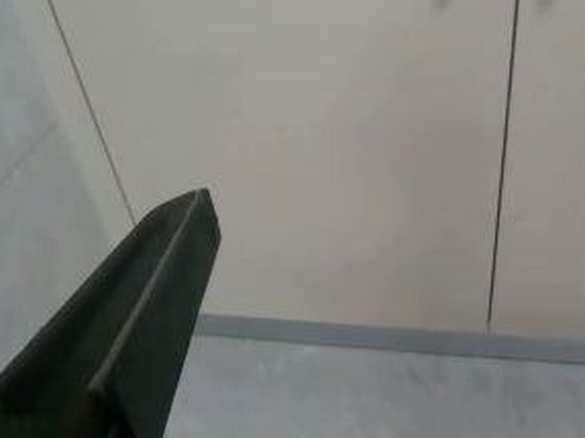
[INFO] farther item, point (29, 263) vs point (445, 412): point (445, 412)
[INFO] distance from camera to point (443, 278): 712 mm
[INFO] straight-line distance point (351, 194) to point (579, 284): 266 mm
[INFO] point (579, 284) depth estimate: 671 mm
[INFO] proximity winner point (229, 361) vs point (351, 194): point (351, 194)
